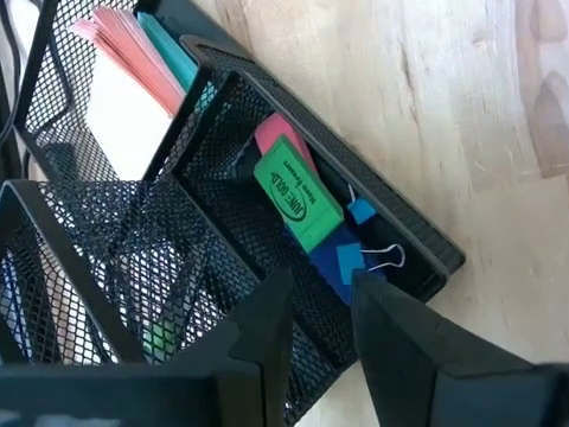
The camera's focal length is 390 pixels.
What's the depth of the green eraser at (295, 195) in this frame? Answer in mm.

around 146 mm

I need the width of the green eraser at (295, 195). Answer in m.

around 0.02 m

